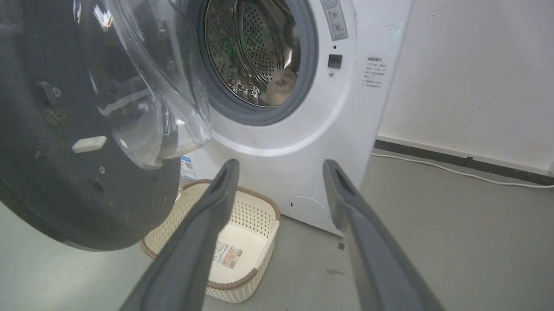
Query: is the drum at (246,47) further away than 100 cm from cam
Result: No.
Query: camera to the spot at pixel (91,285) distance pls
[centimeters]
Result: 52.4
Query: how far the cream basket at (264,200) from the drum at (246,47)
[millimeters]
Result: 598
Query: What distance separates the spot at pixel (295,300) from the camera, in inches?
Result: 19.5
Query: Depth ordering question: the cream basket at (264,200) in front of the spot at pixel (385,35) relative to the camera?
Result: No.
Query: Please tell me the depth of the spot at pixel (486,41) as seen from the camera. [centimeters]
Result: 62.3
